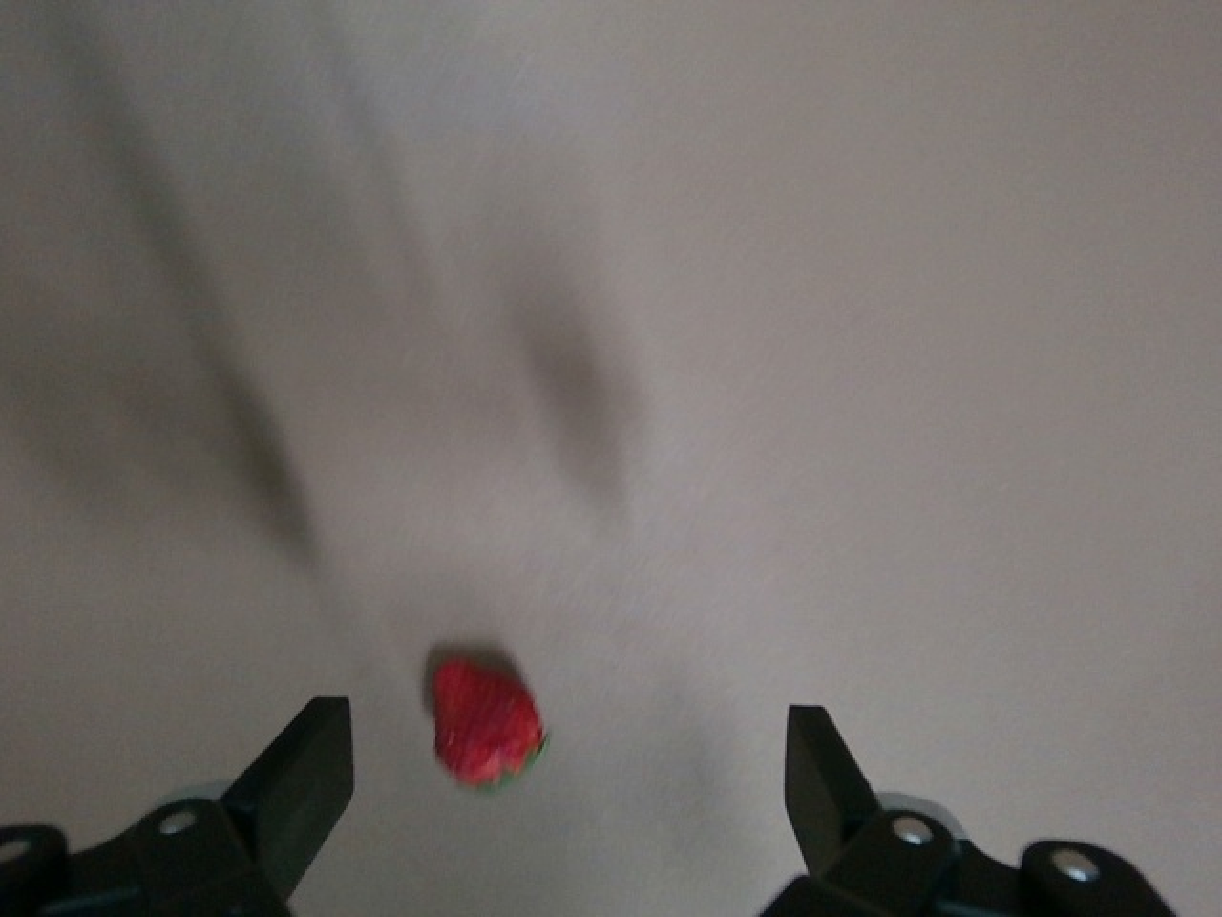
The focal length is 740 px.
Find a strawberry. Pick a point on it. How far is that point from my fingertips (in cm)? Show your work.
Where the fingertips would meet: pixel (570, 746), depth ≈ 16.4 cm
Strawberry: pixel (482, 723), depth ≈ 21.1 cm
Forward = object depth − fingertip depth = 21.1 − 16.4 = 4.7 cm
Right of the fingertips ≈ -2.8 cm
Down from the fingertips ≈ 1.1 cm
Distance = √(forward² + right² + down²) = √(4.7² + (-2.8)² + 1.1²) = 5.6 cm
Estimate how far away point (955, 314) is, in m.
0.23
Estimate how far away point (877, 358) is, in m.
0.22
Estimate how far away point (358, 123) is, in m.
0.18
